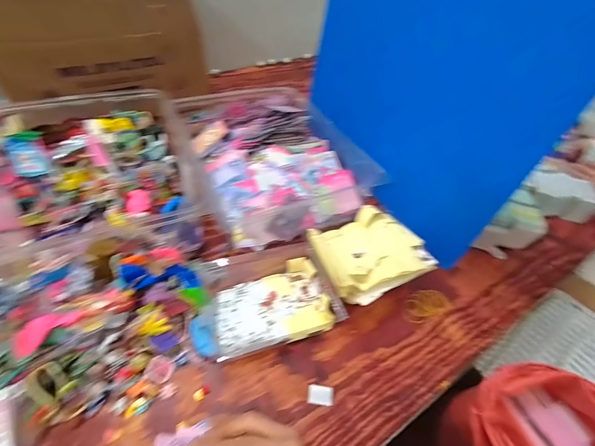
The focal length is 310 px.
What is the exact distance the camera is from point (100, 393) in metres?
0.42

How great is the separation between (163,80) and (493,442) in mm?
1055

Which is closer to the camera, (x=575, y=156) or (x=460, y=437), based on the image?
(x=460, y=437)

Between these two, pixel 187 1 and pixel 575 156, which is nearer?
pixel 187 1

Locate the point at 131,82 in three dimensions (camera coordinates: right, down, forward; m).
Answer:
(-0.441, -0.372, 0.812)

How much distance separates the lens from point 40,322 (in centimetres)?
41.8

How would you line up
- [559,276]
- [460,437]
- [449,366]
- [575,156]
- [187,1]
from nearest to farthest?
[460,437]
[449,366]
[559,276]
[187,1]
[575,156]

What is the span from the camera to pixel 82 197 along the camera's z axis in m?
0.56

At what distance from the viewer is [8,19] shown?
0.65 m

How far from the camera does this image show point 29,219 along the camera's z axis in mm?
540

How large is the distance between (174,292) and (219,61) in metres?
0.97

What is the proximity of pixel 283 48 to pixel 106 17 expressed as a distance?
0.54 m

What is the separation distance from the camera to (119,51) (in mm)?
828

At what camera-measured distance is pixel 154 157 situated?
659 millimetres

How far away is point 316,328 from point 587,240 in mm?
714

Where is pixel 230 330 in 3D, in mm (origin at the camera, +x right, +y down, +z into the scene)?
(-108, 173, 492)

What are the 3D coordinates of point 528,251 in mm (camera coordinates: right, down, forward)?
(494, 61, 654)

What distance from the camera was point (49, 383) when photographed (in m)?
0.39

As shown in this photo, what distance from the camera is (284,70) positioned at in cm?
126.7

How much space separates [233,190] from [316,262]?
229 mm

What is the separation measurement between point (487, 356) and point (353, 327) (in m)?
0.39

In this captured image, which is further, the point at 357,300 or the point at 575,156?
the point at 575,156

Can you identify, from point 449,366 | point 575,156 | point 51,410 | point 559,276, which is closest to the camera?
point 51,410
